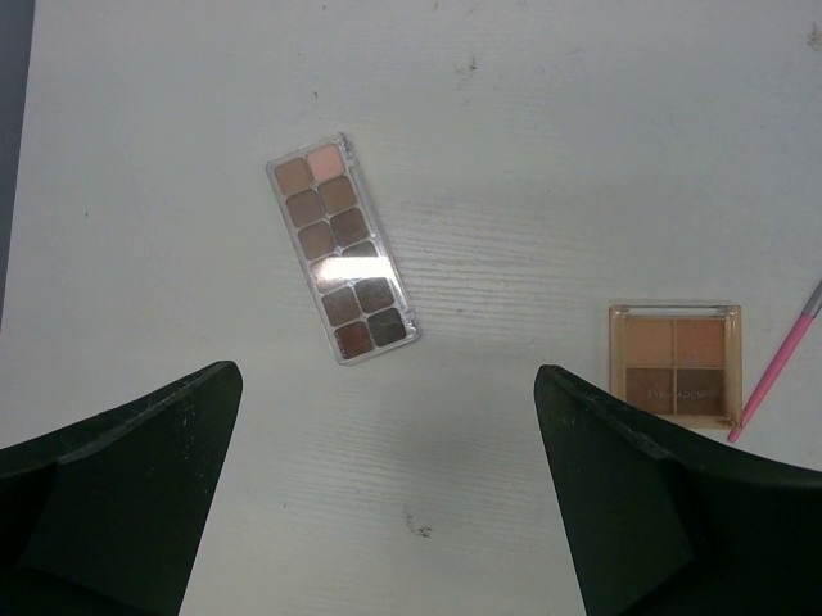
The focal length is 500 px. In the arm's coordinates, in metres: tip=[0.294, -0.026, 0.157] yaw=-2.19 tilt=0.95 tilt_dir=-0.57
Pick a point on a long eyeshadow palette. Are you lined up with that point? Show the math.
Long eyeshadow palette: at (343, 256)
Spot straight below the gripper: (415, 360)
Error right in the image ≈ -0.042 m
Error up in the image ≈ 0.061 m
Image right, in the arm's axes = (cos(yaw), sin(yaw)) = (cos(-2.19), sin(-2.19)) = (-0.580, -0.814)
Image up, in the arm's axes = (-sin(yaw), cos(yaw)) = (0.814, -0.580)
Move = error right × image right + error up × image up = -0.042 × (-0.580, -0.814) + 0.061 × (0.814, -0.580) = (0.074, -0.001) m
New position = tip + move = (0.294, -0.026) + (0.074, -0.001) = (0.368, -0.027) m
Distance to move = √(0.074² + (-0.001)²) = 0.074 m
Lined up (within 0.02 m)? 0.074 ≥ 0.02, so no
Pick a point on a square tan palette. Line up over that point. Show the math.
Square tan palette: at (674, 353)
Spot straight below the gripper: (415, 360)
Error right in the image ≈ 0.142 m
Error up in the image ≈ 0.004 m
Image right, in the arm's axes = (cos(yaw), sin(yaw)) = (cos(-2.19), sin(-2.19)) = (-0.580, -0.814)
Image up, in the arm's axes = (-sin(yaw), cos(yaw)) = (0.814, -0.580)
Move = error right × image right + error up × image up = 0.142 × (-0.580, -0.814) + 0.004 × (0.814, -0.580) = (-0.079, -0.118) m
New position = tip + move = (0.294, -0.026) + (-0.079, -0.118) = (0.215, -0.144) m
Distance to move = √((-0.079)² + (-0.118)²) = 0.142 m
Lined up before the move (within 0.02 m)? 0.142 ≥ 0.02, so no
